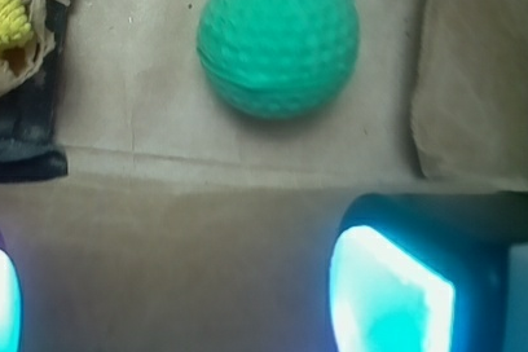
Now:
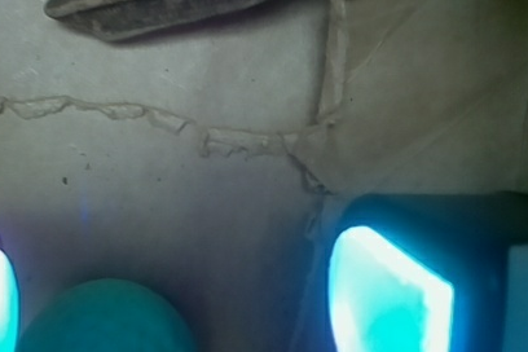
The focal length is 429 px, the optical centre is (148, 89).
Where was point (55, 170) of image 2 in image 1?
out of view
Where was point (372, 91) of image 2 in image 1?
out of view
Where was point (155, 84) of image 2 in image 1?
out of view
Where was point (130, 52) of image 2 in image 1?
out of view
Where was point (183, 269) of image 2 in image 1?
out of view
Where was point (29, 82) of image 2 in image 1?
out of view
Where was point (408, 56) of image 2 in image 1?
out of view
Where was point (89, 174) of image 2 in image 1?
out of view
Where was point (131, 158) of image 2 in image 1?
out of view
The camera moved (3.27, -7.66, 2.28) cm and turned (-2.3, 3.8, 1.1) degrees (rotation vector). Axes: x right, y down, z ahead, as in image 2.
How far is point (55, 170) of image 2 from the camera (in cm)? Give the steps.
Match in image 1: out of view, so can't triangulate
Estimated depth ≈ 10.3 cm
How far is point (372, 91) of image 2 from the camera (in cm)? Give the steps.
Match in image 1: out of view, so can't triangulate
Estimated depth ≈ 9.2 cm
